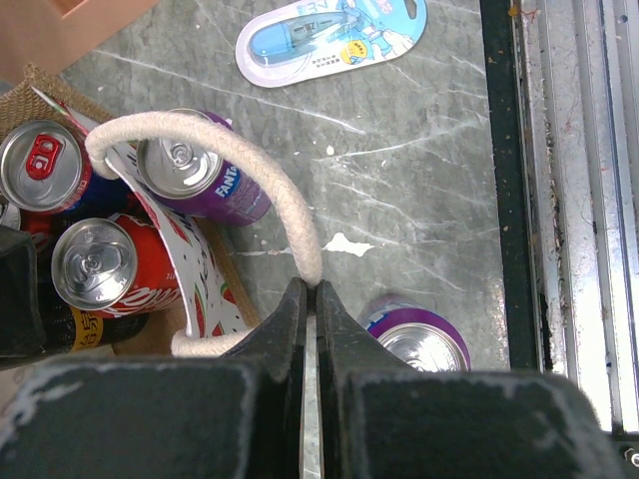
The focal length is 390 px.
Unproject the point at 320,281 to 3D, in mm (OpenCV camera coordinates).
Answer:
(1, 14, 140)

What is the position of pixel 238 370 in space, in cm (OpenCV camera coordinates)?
(-0.7, 1.1, 3.4)

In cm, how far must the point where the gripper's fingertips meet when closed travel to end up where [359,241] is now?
18.0

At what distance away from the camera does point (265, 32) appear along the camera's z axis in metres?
0.329

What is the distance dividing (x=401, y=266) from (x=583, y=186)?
158 millimetres

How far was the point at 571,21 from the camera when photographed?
1.046 feet

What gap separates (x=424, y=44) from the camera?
0.332m

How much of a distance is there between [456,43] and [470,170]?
11.0cm

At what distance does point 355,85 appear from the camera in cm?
33.5

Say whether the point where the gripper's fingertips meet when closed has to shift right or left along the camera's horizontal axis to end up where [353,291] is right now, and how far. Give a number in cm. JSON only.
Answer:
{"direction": "right", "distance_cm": 2.8}

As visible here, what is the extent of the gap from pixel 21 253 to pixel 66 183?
0.059 metres

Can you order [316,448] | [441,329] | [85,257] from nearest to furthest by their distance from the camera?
[316,448]
[441,329]
[85,257]

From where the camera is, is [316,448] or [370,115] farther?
[370,115]

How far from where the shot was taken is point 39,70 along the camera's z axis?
0.198m

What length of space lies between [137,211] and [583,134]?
0.348 m

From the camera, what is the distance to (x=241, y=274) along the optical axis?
1.097 ft

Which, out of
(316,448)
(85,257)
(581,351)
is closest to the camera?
(316,448)

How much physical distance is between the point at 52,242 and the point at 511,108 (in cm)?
36.2

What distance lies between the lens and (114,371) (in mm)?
34

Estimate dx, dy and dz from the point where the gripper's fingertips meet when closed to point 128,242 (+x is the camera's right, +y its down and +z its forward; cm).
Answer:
(-11.2, -1.8, 7.6)

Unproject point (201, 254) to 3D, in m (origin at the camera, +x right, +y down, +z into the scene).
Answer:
(-0.081, 0.009, 0.269)

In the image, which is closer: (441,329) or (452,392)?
(452,392)

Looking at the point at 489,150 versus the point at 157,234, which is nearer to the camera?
the point at 157,234

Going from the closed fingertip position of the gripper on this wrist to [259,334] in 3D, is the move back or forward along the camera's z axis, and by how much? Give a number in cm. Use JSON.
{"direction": "back", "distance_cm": 5.7}

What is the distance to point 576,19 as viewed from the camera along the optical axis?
0.318 m

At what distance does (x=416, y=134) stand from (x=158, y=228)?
0.222 m

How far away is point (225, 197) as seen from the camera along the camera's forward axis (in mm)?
239
